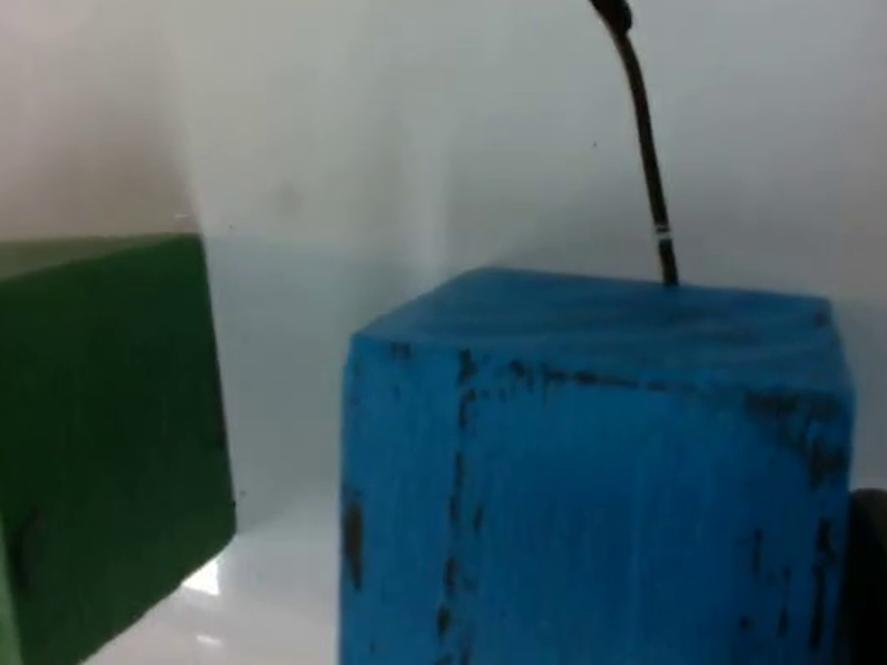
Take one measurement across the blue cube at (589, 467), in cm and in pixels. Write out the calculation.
Actual size ≈ 4.9 cm
Edges: (342, 467), (850, 467)
Size in the image = 850 − 342 = 508 px
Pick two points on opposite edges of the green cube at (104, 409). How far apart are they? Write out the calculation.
Actual size ≈ 4.8 cm
Edges: (78, 258), (141, 615)
Size in the image = √((141 − 78)² + (615 − 258)²) = 363 px
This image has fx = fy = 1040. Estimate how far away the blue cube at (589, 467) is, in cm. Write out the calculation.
Distance = focal length × actual size ÷ size in the image = 1040 × 4.9 ÷ 508 = 10.0 cm
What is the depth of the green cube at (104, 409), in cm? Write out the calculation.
Distance = focal length × actual size ÷ size in the image = 1040 × 4.8 ÷ 363 = 13.8 cm
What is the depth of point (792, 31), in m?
0.14
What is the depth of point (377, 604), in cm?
10.6
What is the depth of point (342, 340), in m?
0.16
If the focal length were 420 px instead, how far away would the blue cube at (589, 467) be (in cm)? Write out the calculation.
Distance = focal length × actual size ÷ size in the image = 420 × 4.9 ÷ 508 = 4.1 cm
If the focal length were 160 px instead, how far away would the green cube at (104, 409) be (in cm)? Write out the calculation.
Distance = focal length × actual size ÷ size in the image = 160 × 4.8 ÷ 363 = 2.1 cm
